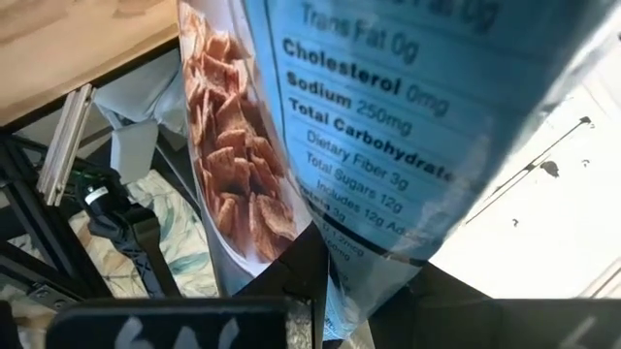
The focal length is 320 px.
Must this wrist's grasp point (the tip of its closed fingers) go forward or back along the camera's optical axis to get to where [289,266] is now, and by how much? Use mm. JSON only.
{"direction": "back", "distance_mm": 39}

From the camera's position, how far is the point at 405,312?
63 mm

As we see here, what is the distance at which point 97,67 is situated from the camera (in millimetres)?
373

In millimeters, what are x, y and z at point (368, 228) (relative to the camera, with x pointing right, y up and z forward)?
(11, -10, 65)

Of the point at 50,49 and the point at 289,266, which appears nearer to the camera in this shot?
the point at 289,266

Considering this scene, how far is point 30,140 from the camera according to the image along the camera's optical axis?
0.385m

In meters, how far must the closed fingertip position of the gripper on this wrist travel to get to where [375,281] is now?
0.037

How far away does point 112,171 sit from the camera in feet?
1.956

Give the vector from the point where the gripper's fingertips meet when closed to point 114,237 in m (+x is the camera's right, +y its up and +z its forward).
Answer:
(-0.388, -0.093, 0.482)

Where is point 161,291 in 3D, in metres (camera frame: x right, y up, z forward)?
(-0.298, -0.223, 0.613)

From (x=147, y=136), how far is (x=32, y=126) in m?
0.348

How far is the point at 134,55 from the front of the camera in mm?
391

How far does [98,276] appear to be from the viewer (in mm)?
361

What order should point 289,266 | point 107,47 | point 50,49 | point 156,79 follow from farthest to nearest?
1. point 156,79
2. point 107,47
3. point 50,49
4. point 289,266

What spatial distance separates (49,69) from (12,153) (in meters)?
0.110

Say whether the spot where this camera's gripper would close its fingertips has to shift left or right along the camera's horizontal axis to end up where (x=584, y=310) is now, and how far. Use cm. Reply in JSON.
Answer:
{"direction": "right", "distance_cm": 2.1}

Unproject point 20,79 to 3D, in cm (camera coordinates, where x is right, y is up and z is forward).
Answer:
(-30.6, 10.2, 32.6)

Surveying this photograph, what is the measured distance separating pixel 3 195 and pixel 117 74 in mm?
186

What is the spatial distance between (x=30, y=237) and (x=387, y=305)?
1.357ft

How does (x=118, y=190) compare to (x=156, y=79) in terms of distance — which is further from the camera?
(x=156, y=79)

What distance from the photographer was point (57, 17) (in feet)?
0.956

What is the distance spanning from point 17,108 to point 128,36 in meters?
0.148

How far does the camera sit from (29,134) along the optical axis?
0.382m

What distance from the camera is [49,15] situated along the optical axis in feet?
0.937

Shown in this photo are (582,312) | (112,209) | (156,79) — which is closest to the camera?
(582,312)

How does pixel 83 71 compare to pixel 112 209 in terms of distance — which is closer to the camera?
pixel 83 71

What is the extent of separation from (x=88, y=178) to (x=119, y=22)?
0.344 metres
